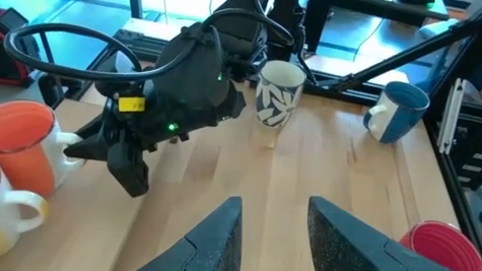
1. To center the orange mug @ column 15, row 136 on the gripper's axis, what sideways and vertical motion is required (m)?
0.286 m to the left; 0.062 m down.
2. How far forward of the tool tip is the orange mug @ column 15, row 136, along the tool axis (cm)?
27.8 cm.
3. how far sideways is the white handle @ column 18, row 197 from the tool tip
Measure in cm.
24.0 cm to the left.
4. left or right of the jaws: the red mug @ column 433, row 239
Right.
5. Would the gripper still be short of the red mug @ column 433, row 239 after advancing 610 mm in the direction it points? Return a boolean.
False
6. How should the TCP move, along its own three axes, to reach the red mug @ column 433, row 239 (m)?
0.236 m to the right; 0.196 m down; 0.263 m forward.
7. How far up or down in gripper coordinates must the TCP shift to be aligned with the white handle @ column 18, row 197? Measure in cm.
10.2 cm down.
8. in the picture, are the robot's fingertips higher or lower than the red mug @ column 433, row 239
Higher.
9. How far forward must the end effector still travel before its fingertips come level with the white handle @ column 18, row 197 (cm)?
19.8 cm.
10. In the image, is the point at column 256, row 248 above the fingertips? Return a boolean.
False.
